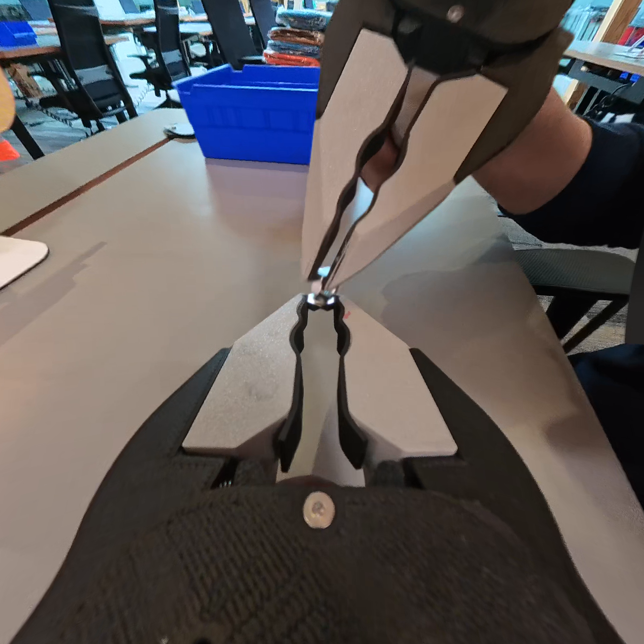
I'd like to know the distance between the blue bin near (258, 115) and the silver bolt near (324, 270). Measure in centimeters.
42.9 cm

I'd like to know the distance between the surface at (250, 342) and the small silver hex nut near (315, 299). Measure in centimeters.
4.1 cm

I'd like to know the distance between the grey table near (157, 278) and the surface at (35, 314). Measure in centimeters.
10.1 cm

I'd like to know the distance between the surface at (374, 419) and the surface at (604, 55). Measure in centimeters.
293.3 cm

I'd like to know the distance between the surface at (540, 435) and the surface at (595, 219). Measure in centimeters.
22.5 cm

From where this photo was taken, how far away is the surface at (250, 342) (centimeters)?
9.8 cm

